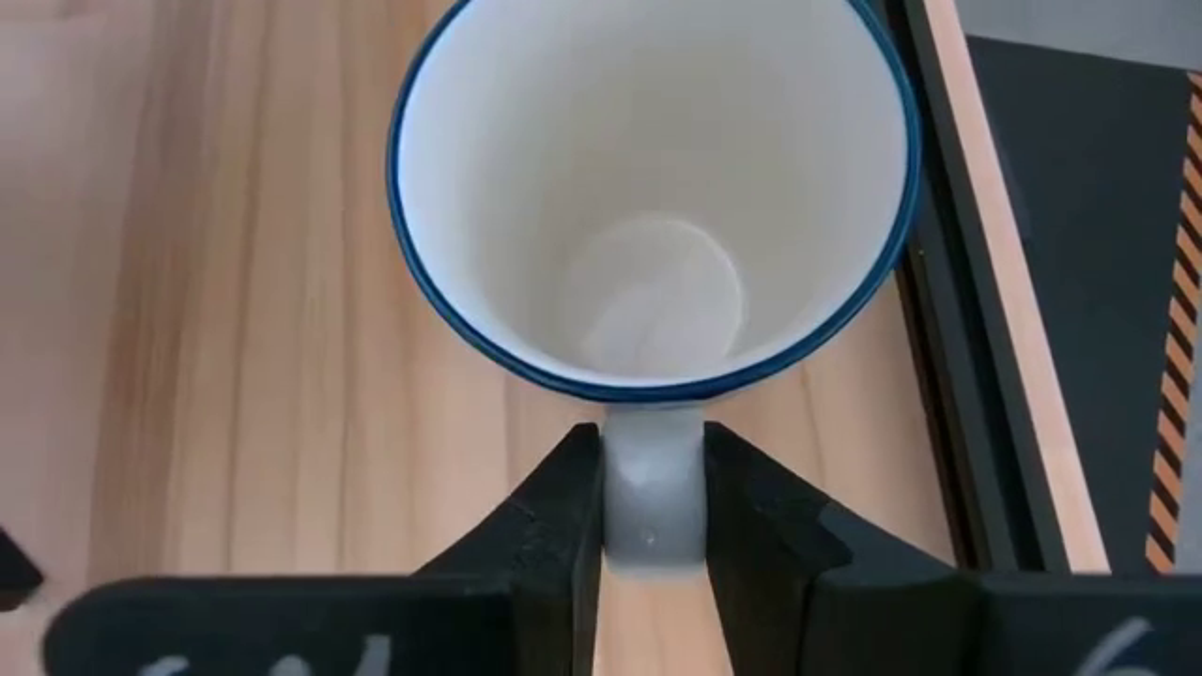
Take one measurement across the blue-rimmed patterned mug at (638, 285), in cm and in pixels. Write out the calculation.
Real size ≈ 7.4 cm
Endpoints: (421, 285), (878, 285)
Apparent size = 878 − 421 = 457 px
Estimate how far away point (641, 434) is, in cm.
9.9
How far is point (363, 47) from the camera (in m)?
0.242
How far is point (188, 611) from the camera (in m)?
0.035
